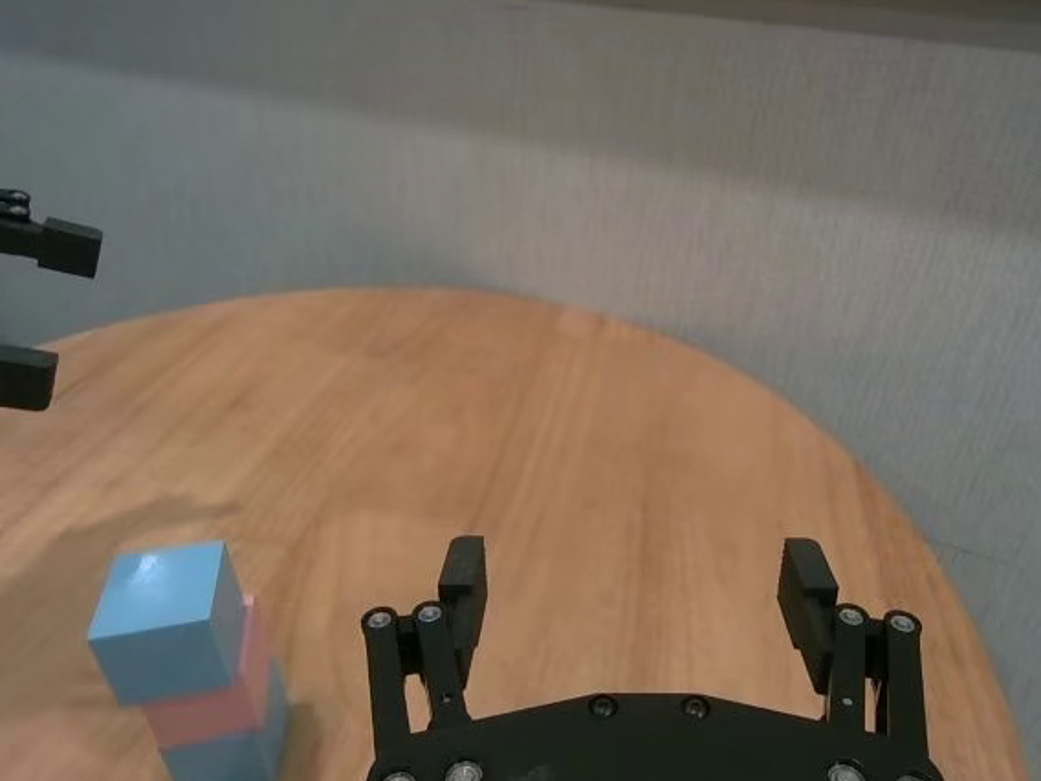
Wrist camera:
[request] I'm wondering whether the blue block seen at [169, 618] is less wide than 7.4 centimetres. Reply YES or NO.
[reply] YES
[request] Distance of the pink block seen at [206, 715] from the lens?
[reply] 21.9 centimetres
